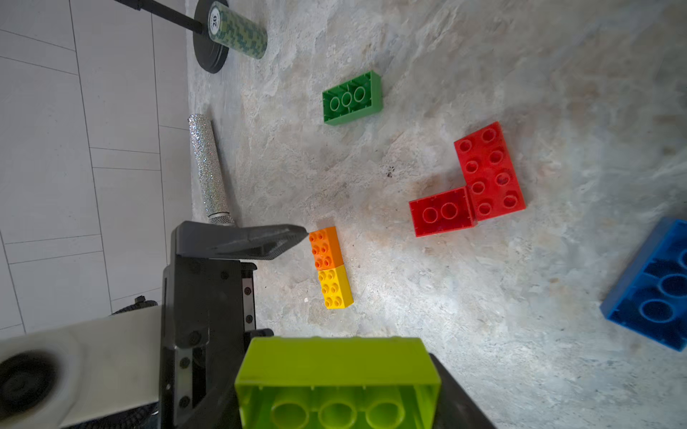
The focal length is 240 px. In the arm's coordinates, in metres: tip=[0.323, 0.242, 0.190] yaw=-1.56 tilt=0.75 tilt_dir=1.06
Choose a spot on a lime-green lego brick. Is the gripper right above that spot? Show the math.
Lime-green lego brick: pixel (335, 375)
Spot straight below the gripper: (334, 364)
Error right in the image ≈ 0.015 m
Error up in the image ≈ 0.014 m (measured in the arm's xy plane; from this camera angle, the point appears below the landing spot)
Image right, in the arm's axes = (cos(yaw), sin(yaw)) = (cos(-1.56), sin(-1.56)) = (0.011, -1.000)
Image up, in the arm's axes = (-sin(yaw), cos(yaw)) = (1.000, 0.011)
Move = error right × image right + error up × image up = 0.015 × (0.011, -1.000) + 0.014 × (1.000, 0.011) = (0.014, -0.015) m
New position = tip + move = (0.323, 0.242) + (0.014, -0.015) = (0.337, 0.227) m
Length of the move = √(0.014² + (-0.015)²) = 0.021 m
Lined up (within 0.02 m)? 0.021 ≥ 0.02, so no
